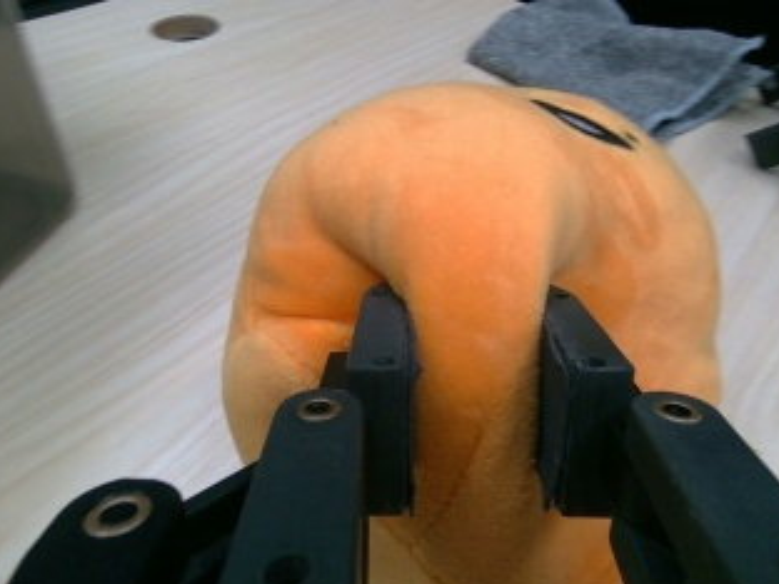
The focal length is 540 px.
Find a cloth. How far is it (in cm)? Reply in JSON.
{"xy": [670, 76], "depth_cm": 37.3}
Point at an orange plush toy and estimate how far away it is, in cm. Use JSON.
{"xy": [475, 193], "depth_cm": 9.4}
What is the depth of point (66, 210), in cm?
26.3
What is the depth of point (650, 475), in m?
0.064
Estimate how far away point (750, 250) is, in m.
0.282
